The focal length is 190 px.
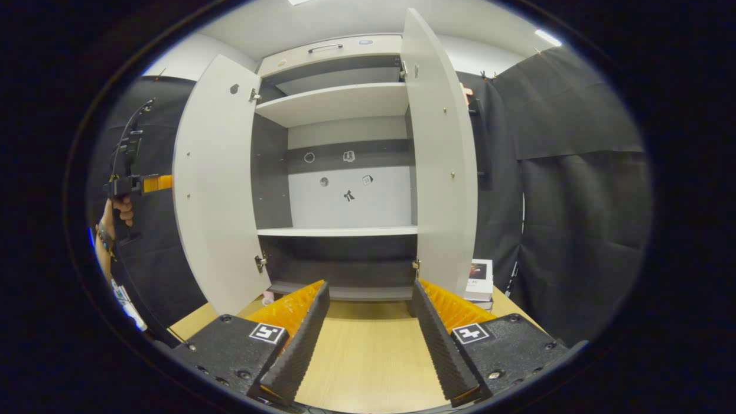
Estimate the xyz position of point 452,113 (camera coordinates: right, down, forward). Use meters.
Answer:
(0.101, -0.129, 0.185)

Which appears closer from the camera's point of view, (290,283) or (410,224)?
(290,283)

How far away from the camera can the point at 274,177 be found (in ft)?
2.049

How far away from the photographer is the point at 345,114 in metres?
0.605

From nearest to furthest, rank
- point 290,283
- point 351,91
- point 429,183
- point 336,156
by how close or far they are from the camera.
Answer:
point 429,183
point 351,91
point 290,283
point 336,156

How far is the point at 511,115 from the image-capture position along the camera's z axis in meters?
0.731

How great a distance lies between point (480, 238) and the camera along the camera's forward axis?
2.904 feet

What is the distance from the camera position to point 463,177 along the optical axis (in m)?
0.188

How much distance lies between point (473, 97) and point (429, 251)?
107.9 cm

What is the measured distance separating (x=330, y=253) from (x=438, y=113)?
71.1 cm

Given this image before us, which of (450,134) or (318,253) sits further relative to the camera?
(318,253)

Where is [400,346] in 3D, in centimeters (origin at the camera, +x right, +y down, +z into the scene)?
(9.1, 44.0, 38.3)

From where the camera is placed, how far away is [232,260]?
390 mm

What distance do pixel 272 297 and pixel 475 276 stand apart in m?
0.749

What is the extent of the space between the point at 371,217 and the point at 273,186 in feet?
1.305

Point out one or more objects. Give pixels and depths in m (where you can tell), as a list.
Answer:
- shelves (338, 103): 0.506 m
- wooden floor (367, 359)
- shoe cabinet (344, 200): 0.742 m

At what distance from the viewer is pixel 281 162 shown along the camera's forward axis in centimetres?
67.0

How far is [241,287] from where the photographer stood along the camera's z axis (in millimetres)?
397
